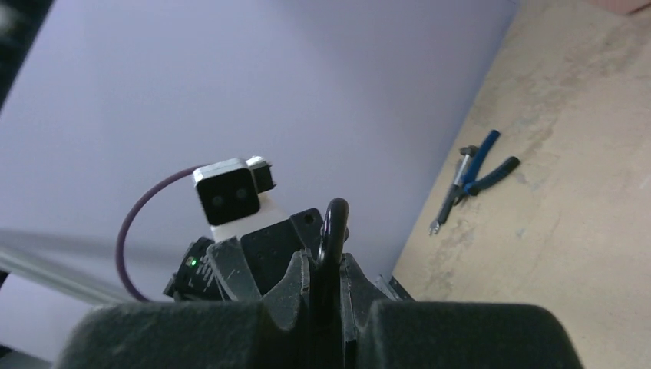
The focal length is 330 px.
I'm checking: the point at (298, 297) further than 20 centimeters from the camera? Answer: nope
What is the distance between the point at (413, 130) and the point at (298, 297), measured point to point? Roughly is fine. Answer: 76 centimeters
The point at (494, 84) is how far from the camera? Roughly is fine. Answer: 72 centimeters
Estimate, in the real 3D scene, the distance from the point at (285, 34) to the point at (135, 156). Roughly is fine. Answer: 43 centimeters
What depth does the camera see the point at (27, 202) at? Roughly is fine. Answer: 72 centimeters
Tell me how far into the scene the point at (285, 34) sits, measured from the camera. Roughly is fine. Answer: 76 centimeters
